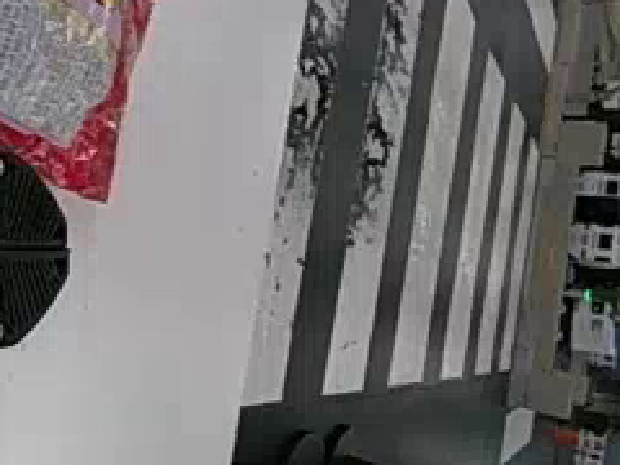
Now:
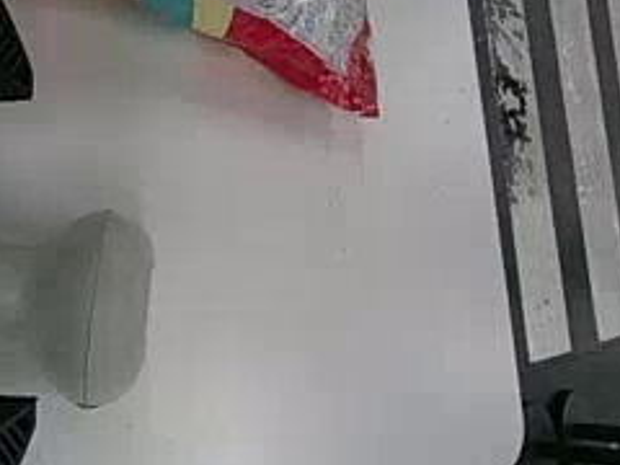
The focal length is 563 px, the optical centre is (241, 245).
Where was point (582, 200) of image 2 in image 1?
[412, 256]
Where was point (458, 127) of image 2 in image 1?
[238, 213]
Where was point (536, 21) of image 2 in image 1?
[419, 86]
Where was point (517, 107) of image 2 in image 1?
[380, 157]
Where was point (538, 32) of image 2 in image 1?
[418, 96]
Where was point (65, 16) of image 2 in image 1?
out of view
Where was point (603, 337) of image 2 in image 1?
[392, 382]
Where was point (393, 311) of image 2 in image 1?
[80, 415]
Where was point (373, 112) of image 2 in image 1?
[100, 195]
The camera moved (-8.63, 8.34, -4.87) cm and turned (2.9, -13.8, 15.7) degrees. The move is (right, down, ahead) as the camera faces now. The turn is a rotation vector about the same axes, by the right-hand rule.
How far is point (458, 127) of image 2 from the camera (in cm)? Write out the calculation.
In image 1: (238, 213)
Lens distortion: small
With the camera's turn undone = (238, 213) rotated by (-2.9, 13.8, -15.7) degrees = (369, 224)
Shift in y = 224 - 127 = 97 px
Pixels from centre = 224 - 245 = -21 px
Depth = (focal length * move down - pixels from centre * move ahead) / shift = (563 * 8.34 - (-21) * (-4.87)) / 97 = (4695.42 - 102.27) / 97 = 4593.15 / 97 = 47.4 cm
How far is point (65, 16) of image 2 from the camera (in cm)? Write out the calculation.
In image 1: out of view, so can't triangulate
Depth by eye ~ 25.5 cm
